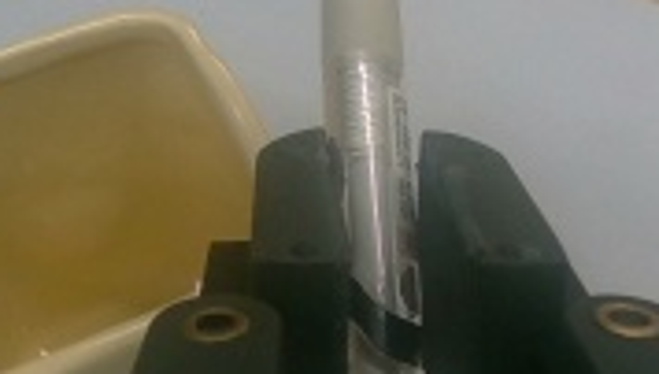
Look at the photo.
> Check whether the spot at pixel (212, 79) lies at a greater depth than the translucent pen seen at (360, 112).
Yes.
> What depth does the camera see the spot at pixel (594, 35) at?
It's roughly 12.9 in from the lens.
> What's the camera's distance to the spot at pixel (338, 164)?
I'd estimate 4.0 in.
